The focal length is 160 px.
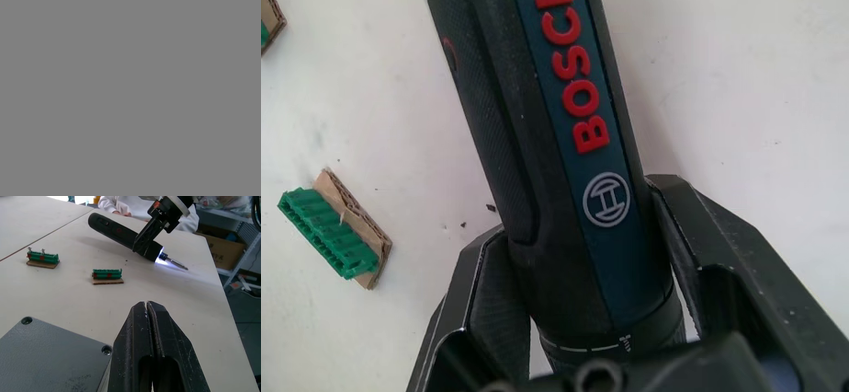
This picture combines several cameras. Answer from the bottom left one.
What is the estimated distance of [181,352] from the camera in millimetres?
61

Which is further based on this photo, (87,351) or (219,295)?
(219,295)

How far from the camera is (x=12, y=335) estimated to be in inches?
4.60

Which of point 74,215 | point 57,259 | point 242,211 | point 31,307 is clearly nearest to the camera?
point 31,307

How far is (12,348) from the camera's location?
0.110 m

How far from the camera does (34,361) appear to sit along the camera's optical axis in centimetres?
10.5

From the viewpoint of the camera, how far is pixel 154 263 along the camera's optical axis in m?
0.339

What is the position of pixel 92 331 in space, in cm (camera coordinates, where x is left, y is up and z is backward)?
(4.7, -4.5, -19.3)

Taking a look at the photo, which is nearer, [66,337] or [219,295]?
[66,337]

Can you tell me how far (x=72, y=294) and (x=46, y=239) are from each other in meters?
0.179

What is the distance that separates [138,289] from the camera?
0.881 ft

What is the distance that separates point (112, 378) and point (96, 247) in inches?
12.60

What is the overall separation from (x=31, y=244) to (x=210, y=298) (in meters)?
0.355

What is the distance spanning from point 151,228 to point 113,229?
0.261 feet

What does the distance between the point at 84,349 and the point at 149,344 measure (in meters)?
0.072

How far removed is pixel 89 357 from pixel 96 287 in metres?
0.154

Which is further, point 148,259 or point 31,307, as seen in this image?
point 148,259

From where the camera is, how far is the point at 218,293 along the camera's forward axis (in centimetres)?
30.6

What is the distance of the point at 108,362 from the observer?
0.116 meters

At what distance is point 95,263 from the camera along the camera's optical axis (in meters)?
0.299

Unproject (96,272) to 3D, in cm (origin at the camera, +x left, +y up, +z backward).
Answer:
(5.5, 3.4, -25.3)

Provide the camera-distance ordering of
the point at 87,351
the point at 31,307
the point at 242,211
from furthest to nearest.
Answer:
the point at 242,211
the point at 31,307
the point at 87,351

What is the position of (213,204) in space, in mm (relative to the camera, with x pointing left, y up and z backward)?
(-624, 672, -1206)
